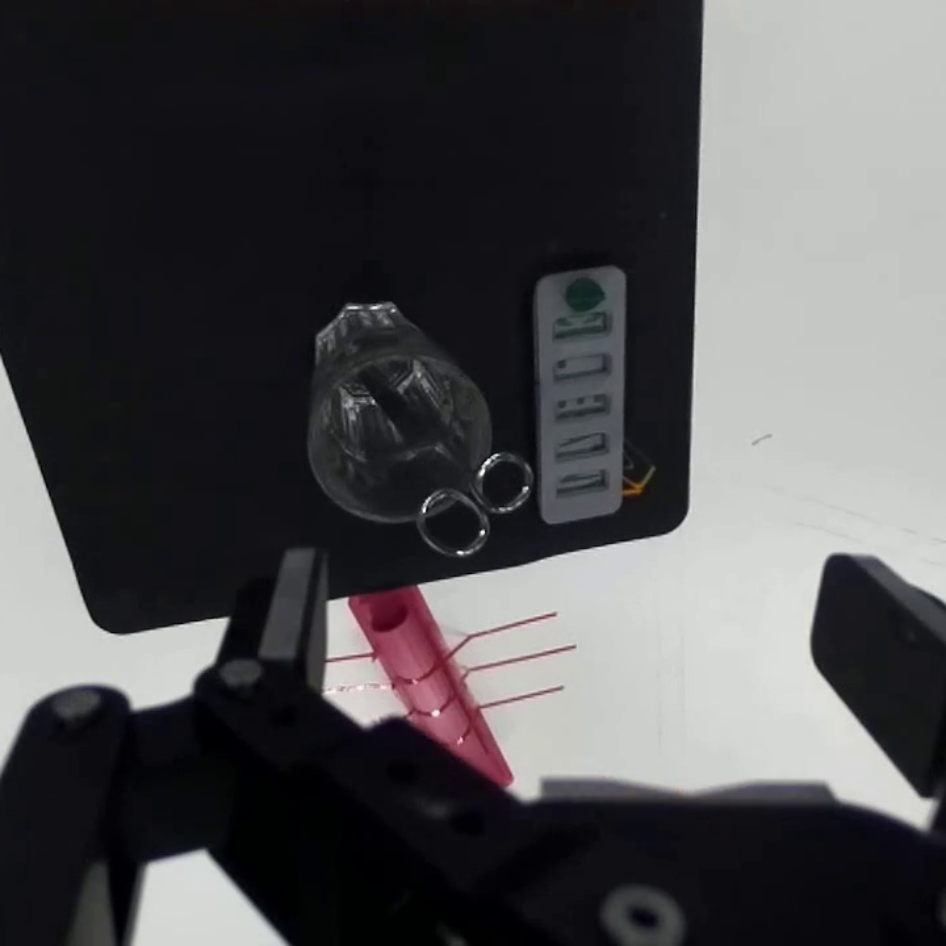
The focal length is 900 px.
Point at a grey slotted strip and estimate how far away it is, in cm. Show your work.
Pixel: (580, 393)
Opposite edges: (580, 270), (580, 520)
Size in the image = 520 - 270 = 250 px
Actual size ≈ 14.9 cm
Depth = focal length · actual size / size in the image = 900 · 14.9 / 250 = 53.6 cm
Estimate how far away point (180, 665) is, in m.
0.560
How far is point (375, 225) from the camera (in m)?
0.457
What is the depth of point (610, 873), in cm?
7.6
